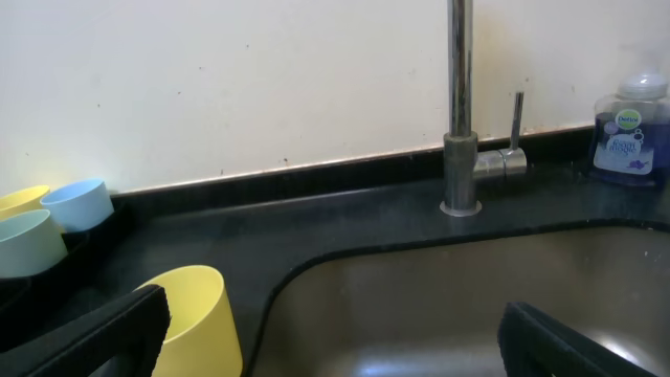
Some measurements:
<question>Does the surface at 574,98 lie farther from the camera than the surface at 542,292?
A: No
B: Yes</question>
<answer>B</answer>
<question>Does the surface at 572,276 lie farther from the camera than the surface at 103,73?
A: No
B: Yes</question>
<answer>A</answer>
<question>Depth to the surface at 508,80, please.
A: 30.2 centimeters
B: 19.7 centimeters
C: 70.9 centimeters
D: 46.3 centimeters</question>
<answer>D</answer>
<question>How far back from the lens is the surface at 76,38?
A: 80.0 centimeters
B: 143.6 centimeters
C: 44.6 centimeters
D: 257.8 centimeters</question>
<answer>C</answer>
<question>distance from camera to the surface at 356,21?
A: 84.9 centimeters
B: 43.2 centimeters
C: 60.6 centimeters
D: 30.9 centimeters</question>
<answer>B</answer>
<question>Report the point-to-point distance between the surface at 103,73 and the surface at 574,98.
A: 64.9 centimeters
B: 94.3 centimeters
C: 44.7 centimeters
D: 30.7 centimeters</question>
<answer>A</answer>
